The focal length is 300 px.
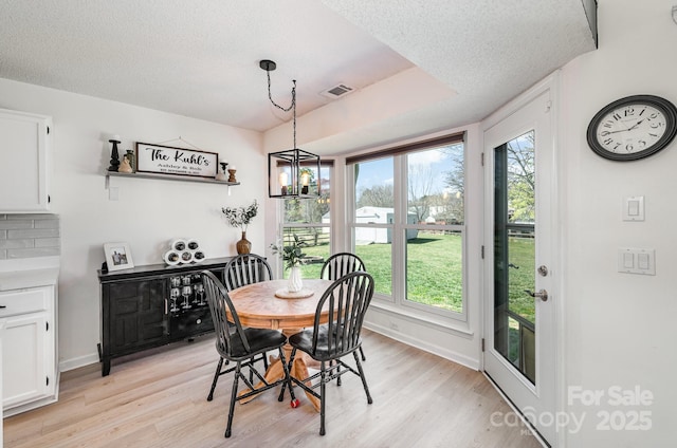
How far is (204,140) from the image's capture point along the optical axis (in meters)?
3.57

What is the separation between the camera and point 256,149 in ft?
13.2

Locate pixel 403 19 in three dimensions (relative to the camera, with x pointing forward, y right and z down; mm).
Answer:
(1302, 286, -901)

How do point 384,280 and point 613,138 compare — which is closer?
point 613,138

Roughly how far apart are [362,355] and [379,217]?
5.26 feet

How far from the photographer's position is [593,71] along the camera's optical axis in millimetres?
1499

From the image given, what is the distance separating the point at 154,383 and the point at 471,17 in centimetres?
329

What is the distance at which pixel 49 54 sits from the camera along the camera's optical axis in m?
2.12

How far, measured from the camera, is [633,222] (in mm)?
1384

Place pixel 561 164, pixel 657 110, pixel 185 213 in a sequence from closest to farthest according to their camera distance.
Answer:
pixel 657 110 < pixel 561 164 < pixel 185 213

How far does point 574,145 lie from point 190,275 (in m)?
3.32

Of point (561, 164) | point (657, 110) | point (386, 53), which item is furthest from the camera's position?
point (386, 53)

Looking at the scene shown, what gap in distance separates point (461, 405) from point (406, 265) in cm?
153

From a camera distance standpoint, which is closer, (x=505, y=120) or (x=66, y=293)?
(x=505, y=120)

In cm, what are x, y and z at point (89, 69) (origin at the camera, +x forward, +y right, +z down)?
(234, -197, -123)

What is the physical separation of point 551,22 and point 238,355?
2486 mm

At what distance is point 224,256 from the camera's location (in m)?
3.72

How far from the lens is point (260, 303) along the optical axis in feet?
7.14

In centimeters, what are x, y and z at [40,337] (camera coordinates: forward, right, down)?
(210, -212, 81)

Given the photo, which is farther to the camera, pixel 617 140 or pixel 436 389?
pixel 436 389

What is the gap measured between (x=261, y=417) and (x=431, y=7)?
8.29 ft

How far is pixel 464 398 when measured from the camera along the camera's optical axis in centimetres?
223

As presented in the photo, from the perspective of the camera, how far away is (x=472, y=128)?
2.71 meters
